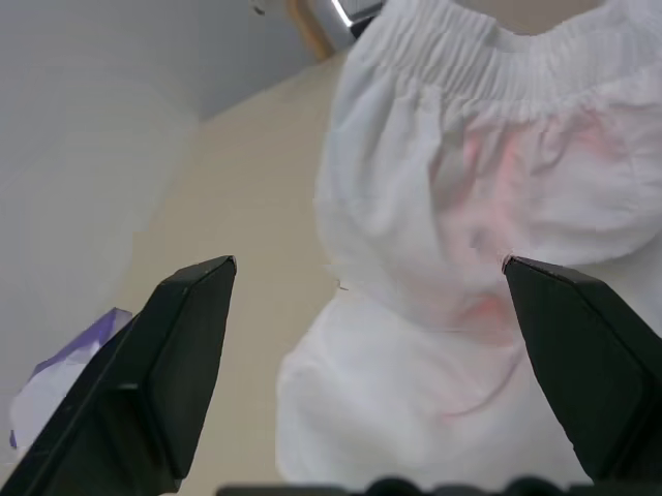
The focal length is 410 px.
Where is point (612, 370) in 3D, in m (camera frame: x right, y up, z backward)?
(0.047, -0.020, -0.066)

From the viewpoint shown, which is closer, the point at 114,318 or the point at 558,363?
the point at 558,363

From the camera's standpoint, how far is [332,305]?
30.8 centimetres

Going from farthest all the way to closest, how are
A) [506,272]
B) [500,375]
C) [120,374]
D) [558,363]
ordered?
[500,375] → [506,272] → [558,363] → [120,374]

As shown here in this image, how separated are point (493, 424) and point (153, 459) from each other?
18.2 centimetres

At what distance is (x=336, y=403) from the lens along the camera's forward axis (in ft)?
0.874

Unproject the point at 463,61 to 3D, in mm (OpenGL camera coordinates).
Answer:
(49, 68, -147)

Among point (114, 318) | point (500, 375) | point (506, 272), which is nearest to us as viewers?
point (506, 272)

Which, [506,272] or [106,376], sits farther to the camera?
[506,272]

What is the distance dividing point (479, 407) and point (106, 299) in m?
0.514

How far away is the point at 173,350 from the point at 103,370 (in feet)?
0.033

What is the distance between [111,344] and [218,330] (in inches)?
0.99

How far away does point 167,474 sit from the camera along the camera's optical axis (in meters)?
0.070

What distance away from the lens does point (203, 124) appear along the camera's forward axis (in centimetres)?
77.1

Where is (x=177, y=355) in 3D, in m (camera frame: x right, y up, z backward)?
(-0.025, -0.018, -0.068)

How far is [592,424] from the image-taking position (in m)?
0.071

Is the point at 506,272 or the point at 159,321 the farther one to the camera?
the point at 506,272

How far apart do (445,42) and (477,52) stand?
0.48 inches

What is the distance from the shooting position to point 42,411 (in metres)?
0.366

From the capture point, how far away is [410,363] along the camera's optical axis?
0.809 ft

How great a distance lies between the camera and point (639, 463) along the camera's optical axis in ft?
0.206

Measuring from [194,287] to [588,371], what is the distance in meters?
0.073

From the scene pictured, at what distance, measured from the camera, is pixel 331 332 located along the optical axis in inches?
11.66
